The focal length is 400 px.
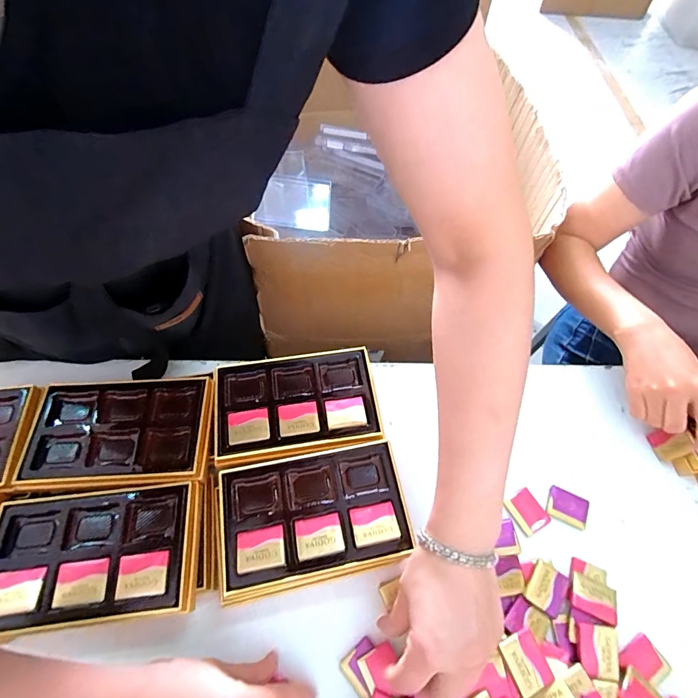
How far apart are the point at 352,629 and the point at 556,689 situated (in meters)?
0.170

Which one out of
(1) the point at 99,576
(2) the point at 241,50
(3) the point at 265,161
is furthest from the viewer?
(1) the point at 99,576

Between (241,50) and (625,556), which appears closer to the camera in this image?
(241,50)

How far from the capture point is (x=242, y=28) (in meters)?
0.155

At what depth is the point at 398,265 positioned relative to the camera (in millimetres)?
521

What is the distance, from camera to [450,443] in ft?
0.939

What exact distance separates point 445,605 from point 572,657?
0.612 feet

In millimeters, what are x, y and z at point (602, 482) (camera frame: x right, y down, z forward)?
(281, 148, 440)

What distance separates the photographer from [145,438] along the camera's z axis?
1.273ft

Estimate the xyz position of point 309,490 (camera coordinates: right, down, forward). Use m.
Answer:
(-0.037, 0.131, 0.367)

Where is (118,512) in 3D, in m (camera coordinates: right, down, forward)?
(-0.207, 0.147, 0.356)

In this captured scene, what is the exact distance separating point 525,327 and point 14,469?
18.08 inches

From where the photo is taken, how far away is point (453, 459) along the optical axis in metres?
0.284

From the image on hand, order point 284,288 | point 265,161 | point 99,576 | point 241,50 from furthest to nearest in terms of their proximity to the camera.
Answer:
point 284,288, point 99,576, point 265,161, point 241,50

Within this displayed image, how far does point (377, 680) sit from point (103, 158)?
0.417m

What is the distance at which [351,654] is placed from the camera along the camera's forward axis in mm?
351

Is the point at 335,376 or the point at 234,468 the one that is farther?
the point at 335,376

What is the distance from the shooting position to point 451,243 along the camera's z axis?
26.9 centimetres

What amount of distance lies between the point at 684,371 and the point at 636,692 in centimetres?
29.4

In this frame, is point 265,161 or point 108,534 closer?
point 265,161

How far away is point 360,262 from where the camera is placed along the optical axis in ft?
1.690

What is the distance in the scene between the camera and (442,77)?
7.24 inches

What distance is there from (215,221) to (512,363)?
0.718 ft
